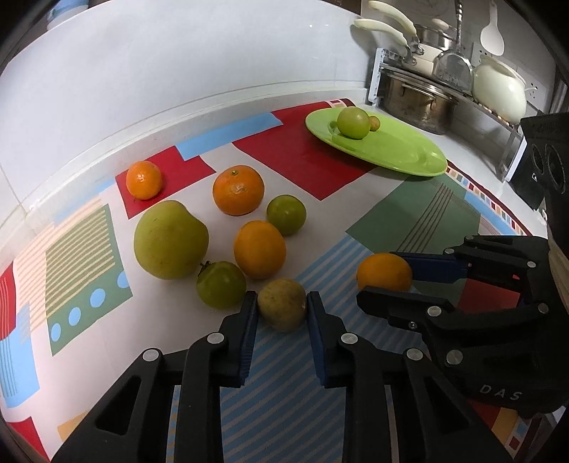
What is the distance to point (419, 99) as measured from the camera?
1.092 ft

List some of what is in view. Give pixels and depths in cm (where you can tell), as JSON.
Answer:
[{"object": "steel pot", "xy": [416, 101], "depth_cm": 34.2}, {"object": "metal rack", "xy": [498, 118]}]

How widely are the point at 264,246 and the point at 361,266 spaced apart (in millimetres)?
59

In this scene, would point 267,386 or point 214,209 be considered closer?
point 267,386

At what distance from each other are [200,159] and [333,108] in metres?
0.250

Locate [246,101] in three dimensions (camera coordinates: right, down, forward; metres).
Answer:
(-0.053, -0.205, 0.270)

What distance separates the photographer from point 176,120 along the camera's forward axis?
22.6 centimetres

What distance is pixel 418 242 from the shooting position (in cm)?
16.3

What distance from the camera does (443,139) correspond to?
36.8cm

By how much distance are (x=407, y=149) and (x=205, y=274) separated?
323 mm

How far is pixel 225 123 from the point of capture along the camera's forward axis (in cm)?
27.0

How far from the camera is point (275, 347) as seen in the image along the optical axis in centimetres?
11.2

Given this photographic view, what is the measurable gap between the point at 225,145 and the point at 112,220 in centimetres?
16.4

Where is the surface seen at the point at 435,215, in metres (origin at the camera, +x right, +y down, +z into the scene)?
(0.159, -0.028, 0.187)

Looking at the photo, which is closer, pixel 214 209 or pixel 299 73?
pixel 214 209

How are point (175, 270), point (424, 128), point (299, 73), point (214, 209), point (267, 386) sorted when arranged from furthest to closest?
point (424, 128)
point (299, 73)
point (214, 209)
point (175, 270)
point (267, 386)

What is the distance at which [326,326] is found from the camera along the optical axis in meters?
0.087

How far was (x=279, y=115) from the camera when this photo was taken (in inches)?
11.81
